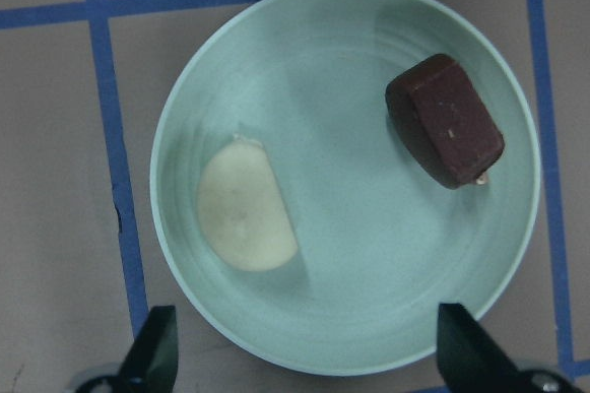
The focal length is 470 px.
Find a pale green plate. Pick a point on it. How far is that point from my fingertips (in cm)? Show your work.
Where the fingertips would meet: at (304, 319), depth ≈ 16.0 cm
Pale green plate: at (292, 75), depth ≈ 25.2 cm
Ahead = object depth - fingertip depth = 25.2 - 16.0 = 9.2 cm
Right of the fingertips ≈ 0.1 cm
Down from the fingertips ≈ -9.7 cm
Total distance = √(ahead² + right² + down²) = √(9.2² + 0.1² + (-9.7)²) = 13.4 cm
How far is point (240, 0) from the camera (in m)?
0.250
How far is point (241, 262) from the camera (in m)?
0.220
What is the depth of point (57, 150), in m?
0.247
